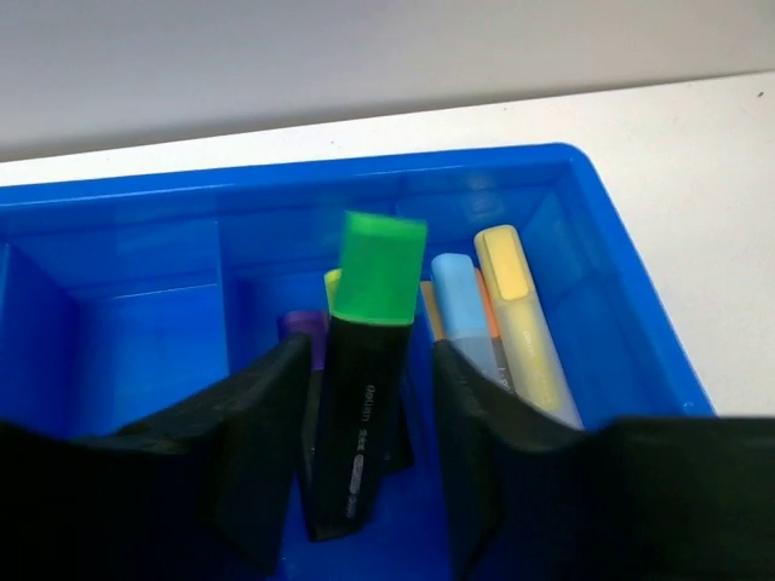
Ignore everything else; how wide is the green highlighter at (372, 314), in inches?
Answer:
Approximately 0.9in.
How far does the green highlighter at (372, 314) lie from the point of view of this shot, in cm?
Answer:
Close to 13.5cm.
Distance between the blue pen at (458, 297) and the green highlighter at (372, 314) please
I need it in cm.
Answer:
Approximately 10.5cm.
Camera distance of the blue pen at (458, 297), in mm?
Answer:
232mm from the camera.
